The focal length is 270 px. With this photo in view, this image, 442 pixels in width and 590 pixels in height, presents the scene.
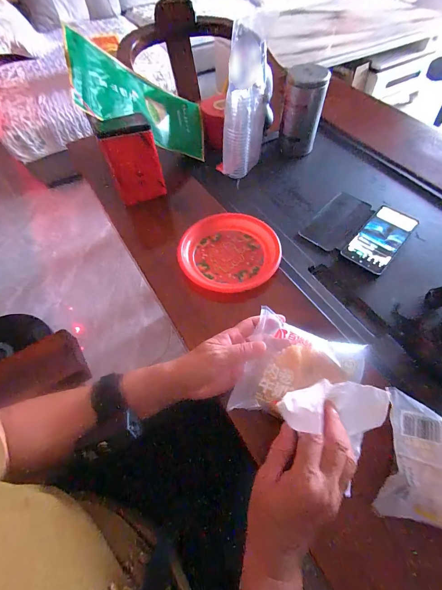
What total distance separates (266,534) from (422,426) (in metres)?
0.19

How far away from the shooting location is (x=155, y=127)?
0.59 meters

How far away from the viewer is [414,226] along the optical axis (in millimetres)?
520

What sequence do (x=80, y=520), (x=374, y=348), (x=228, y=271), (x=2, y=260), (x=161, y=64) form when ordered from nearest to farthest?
(x=80, y=520), (x=374, y=348), (x=228, y=271), (x=2, y=260), (x=161, y=64)

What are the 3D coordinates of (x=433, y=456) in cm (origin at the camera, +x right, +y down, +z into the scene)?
(20.9, 15.9, 26.1)

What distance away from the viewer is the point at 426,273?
1.521 feet

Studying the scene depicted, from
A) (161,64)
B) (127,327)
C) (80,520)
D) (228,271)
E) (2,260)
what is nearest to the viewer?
(80,520)

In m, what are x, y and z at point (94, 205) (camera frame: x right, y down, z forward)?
(-0.752, -0.527, 1.671)

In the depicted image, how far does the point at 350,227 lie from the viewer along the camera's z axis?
545 mm

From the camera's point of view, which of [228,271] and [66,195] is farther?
[66,195]

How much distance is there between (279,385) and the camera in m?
0.30

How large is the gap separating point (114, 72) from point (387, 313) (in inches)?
26.58

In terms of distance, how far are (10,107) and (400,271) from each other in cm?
202.5

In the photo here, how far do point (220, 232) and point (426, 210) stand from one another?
41.6 cm

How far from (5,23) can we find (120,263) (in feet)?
6.35

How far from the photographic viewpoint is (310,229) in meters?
0.55

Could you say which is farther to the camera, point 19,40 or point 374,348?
point 19,40

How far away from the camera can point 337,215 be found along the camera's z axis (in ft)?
1.83

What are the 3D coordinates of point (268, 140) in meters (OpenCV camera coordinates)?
(0.120, -0.388, 0.707)

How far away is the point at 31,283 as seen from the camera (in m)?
1.46

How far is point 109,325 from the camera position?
1.21 metres

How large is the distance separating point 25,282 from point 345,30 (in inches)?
102.73

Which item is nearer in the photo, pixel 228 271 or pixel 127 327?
pixel 228 271
